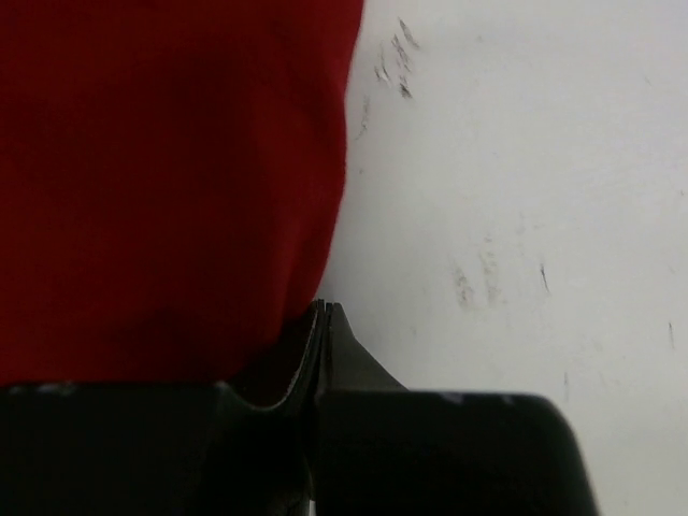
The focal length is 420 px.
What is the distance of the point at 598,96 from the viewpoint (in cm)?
16.3

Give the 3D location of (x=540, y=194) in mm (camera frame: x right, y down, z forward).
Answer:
(78, -26, 164)

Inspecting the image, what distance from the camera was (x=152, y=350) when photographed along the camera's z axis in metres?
0.14

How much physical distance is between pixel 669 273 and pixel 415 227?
13.1 centimetres

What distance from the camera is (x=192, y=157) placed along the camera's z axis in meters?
0.12

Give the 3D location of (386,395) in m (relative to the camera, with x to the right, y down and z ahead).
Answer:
(0.003, 0.011, 0.033)

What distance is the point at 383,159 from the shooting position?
0.473 ft

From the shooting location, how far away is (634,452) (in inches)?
8.24

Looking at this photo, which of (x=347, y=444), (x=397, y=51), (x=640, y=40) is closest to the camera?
(x=347, y=444)

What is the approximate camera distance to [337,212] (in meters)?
0.14

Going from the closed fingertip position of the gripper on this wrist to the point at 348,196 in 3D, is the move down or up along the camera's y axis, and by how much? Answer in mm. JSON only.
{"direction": "up", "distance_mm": 40}

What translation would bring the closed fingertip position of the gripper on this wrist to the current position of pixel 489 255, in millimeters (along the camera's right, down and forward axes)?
(63, -20, 14)

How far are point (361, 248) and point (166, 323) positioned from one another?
0.07 m

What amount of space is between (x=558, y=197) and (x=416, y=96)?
2.85 inches

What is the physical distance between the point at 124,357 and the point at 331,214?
8.1cm

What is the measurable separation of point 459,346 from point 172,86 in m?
0.14

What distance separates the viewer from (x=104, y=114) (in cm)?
11.6

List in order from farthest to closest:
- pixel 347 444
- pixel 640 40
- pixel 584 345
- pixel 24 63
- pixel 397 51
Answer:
pixel 584 345 → pixel 640 40 → pixel 397 51 → pixel 24 63 → pixel 347 444

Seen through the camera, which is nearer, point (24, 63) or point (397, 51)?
point (24, 63)

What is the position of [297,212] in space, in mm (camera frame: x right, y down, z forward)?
(-14, -15, 133)

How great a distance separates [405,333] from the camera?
160mm

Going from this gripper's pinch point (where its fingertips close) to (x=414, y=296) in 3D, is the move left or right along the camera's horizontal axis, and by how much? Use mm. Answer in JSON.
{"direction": "right", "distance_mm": 33}

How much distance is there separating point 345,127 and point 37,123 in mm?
87

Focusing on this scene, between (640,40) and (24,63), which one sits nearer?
(24,63)

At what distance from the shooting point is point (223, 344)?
0.458 ft

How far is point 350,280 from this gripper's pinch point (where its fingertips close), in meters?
0.01
